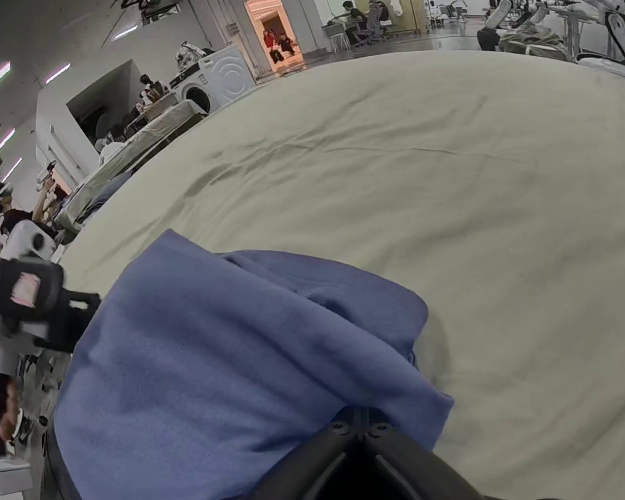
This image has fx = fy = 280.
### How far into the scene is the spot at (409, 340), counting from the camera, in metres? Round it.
0.11

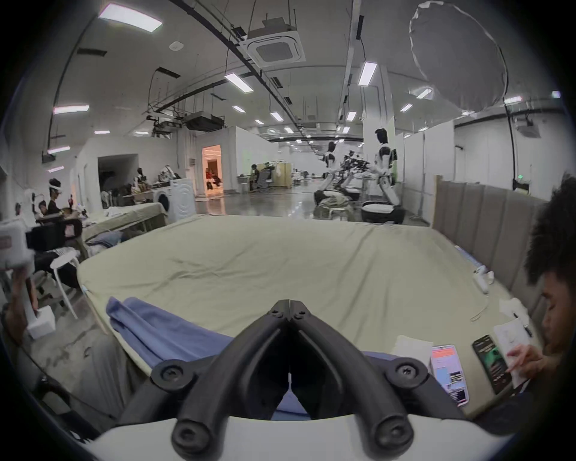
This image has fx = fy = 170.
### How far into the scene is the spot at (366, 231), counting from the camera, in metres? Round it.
0.91

